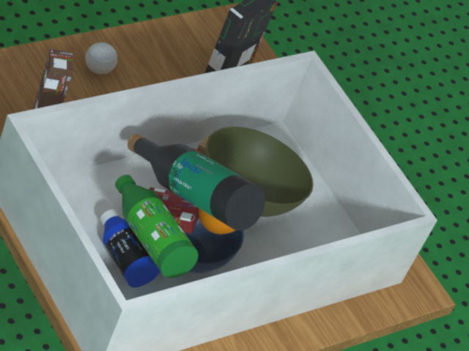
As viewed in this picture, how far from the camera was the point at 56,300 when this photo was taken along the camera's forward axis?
2730 mm

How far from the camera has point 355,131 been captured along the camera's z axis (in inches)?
117.09

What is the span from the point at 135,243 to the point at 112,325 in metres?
0.230

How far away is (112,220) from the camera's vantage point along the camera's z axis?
2817 millimetres

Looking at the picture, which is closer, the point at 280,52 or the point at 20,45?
the point at 20,45

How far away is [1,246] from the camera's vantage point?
4.003 metres

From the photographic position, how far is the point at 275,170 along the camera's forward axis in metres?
2.987

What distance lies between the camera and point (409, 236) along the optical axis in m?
2.851

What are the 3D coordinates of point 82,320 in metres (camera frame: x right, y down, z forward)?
(-0.233, 0.223, 2.665)

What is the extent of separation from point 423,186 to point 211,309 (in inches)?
75.99

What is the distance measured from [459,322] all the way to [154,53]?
1407 millimetres

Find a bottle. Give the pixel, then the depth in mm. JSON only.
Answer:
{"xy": [156, 229], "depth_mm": 2668}

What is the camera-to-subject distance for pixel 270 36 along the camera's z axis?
4754mm

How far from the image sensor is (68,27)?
455.0cm

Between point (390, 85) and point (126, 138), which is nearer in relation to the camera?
point (126, 138)

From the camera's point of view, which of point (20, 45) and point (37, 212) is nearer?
point (37, 212)

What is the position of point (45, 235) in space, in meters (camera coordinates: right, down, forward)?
(-0.294, 0.093, 2.711)

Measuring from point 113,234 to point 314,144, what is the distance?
1.538ft
